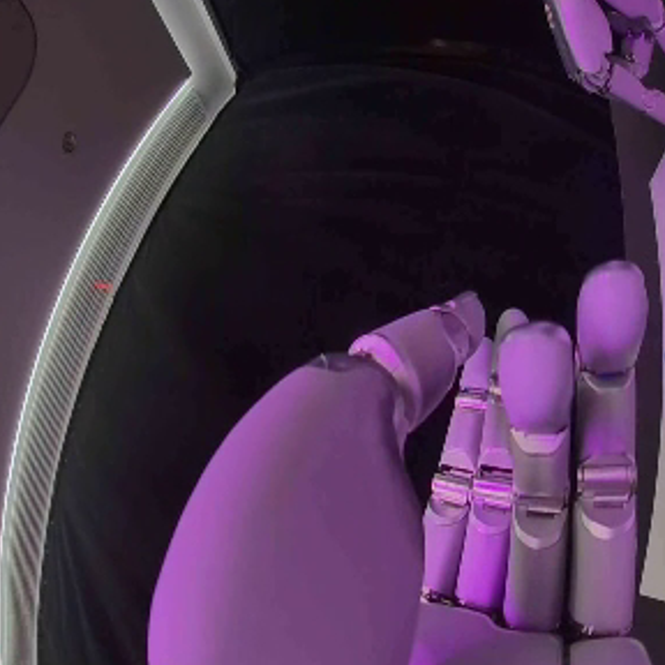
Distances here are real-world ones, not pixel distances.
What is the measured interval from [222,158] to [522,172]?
42.59 inches

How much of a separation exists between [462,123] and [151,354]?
1.09 meters

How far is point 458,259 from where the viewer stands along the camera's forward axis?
2.268 feet

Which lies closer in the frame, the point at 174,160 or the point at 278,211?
the point at 278,211

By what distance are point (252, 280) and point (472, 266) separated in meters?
0.58

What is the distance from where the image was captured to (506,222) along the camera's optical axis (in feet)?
2.21

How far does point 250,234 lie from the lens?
38.36 inches

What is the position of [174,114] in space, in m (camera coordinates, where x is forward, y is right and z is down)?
(1.304, -0.740, -0.819)

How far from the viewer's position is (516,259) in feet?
2.09

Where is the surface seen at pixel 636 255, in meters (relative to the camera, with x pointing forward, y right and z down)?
(0.255, 0.336, -0.095)

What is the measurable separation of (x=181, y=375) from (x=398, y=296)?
62.8 centimetres

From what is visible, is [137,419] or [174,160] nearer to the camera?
[137,419]

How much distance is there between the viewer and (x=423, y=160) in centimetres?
82.1

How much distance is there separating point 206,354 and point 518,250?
82.2 centimetres

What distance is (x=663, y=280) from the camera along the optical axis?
190 mm

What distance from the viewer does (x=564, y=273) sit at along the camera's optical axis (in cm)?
58.1

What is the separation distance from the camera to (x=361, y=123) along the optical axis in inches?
37.91

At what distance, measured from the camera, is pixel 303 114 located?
1.10 meters

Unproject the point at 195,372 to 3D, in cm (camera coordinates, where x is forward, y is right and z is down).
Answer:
(86.2, -38.8, 7.7)

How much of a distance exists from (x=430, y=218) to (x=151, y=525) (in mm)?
969

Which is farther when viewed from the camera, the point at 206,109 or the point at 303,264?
the point at 206,109
